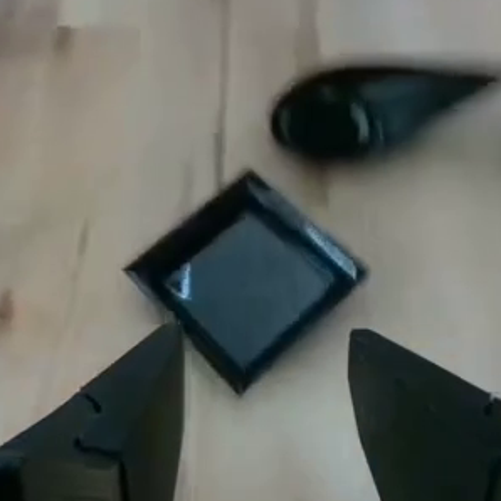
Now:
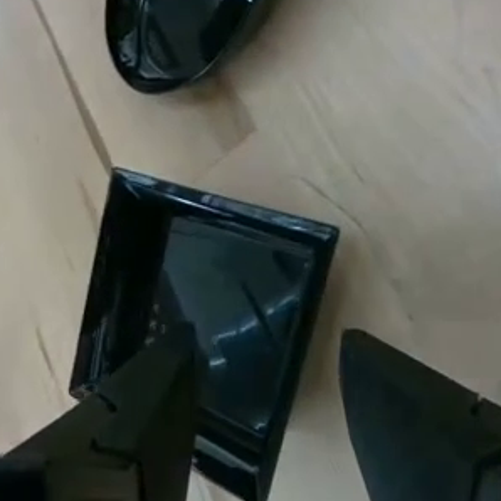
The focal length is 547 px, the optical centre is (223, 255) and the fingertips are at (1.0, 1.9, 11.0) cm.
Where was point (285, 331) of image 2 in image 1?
[298, 312]
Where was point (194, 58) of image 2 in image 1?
[321, 147]
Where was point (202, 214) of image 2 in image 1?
[274, 222]
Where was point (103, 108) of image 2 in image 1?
[239, 136]
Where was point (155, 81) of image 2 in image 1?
[288, 142]
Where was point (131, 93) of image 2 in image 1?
[270, 139]
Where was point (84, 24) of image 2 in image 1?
[255, 85]
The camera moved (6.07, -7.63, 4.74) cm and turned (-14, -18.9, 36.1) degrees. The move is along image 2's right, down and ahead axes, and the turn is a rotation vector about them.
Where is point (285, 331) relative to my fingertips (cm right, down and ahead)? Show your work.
Same point in image 1: (298, 312)
Lens distortion: small
Without the rotation = (298, 312) rotated by (14, 18.9, -36.1) degrees = (467, 61)
Disparity in y = 61 - 331 = -270 px
Pixels from centre = 61 - 255 = -194 px
Depth = (focal length * move down - pixels from centre * move ahead) / disparity = (547 * (-7.63) - (-194) * 4.74) / (-270) = (-4173.61 - (-919.56)) / (-270) = -3254.05 / (-270) = 12.1 cm
Right of the camera = (x - centre x) * depth / focal length = (285 - 223) * 12.1 / 547 = 1.4 cm
Down from the camera = (y - centre y) * depth / focal length = (331 - 255) * 12.1 / 547 = 1.7 cm
From the fingertips = (right, down, depth) - fingertips = (1.4, 1.7, 12.1) - (1.0, 1.9, 11.0) = (0.4, -0.2, 1.1) cm
Between the fingers? maybe
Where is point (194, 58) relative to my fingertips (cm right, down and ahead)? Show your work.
Same point in image 1: (321, 147)
Lens distortion: small
Without the rotation = (321, 147) rotated by (14, 18.9, -36.1) degrees = (382, -122)
Disparity in x = 382 - 194 = 188 px
Pixels from centre = 382 - 223 = 159 px
Depth = (focal length * move right - pixels from centre * move ahead) / disparity = (547 * 6.07 - 159 * 4.74) / 188 = (3320.29 - 753.66) / 188 = 2566.63 / 188 = 13.7 cm
Right of the camera = (x - centre x) * depth / focal length = (194 - 223) * 13.7 / 547 = -0.7 cm
Down from the camera = (y - centre y) * depth / focal length = (58 - 255) * 13.7 / 547 = -4.9 cm
From the fingertips = (right, down, depth) - fingertips = (-0.7, -4.9, 13.7) - (1.0, 1.9, 11.0) = (-1.7, -6.8, 2.7) cm
Between the fingers? no
